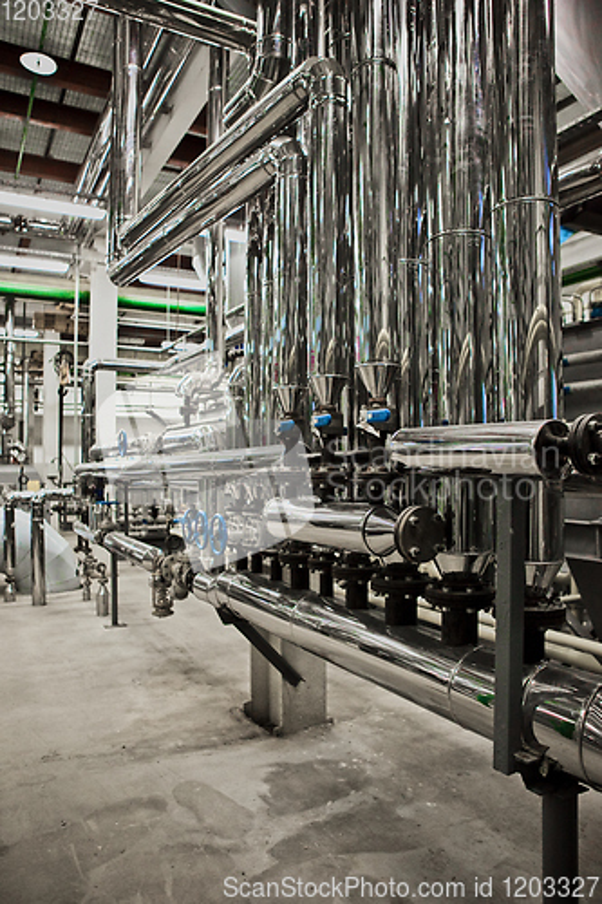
Question: The large insulated pipe @ [329, 237] width? [meters] Just the number.
Answer: 0.18

Question: The metal support post @ [508, 626] width? [meters] Just the number.
Answer: 0.08

Question: The large insulated pipe @ [329, 237]: how long? [meters] Just the number.
Answer: 1.59

Question: Could you work out the distance between the metal support post @ [508, 626] and the pipe flange @ [460, 593]? [meters] Just the number.
Answer: 0.42

Question: If you measured from the camera, would the metal support post @ [508, 626] or the horizontal pipe run @ [228, 149] be closer?
Answer: metal support post

Question: What is the longest measurement of the metal support post @ [508, 626]? [meters] Just the number.
Answer: 0.94

Question: How long do you think the pipe flange @ [460, 593] is? [meters] Just the number.
Answer: 0.26

